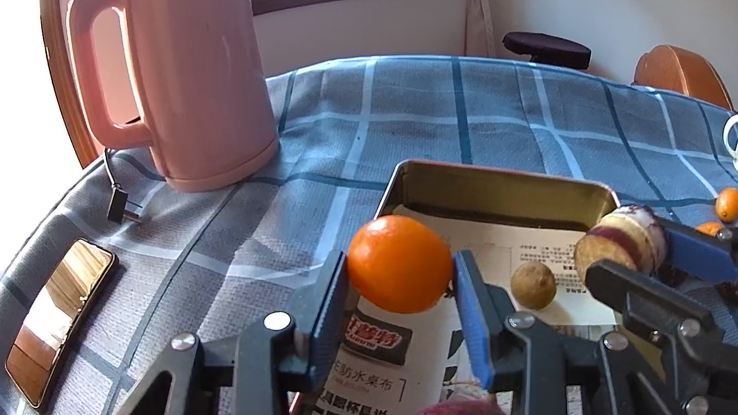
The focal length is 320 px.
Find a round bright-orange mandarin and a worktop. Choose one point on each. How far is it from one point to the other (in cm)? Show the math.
Round bright-orange mandarin: at (398, 264), depth ≈ 10.5 cm
Worktop: at (515, 112), depth ≈ 33.9 cm
Offset across the image ≈ 16.4 cm
Depth offset = 33.9 - 10.5 = 23.4 cm
Distance = √(offset across the image² + depth offset²) = √(16.4² + 23.4²) = 28.6 cm
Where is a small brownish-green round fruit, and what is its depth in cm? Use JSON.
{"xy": [533, 285], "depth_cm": 15.5}
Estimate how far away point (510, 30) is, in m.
2.270
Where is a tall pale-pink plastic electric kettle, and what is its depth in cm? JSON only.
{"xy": [197, 64], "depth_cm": 22.3}
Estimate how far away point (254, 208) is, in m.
0.242
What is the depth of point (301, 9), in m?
1.068
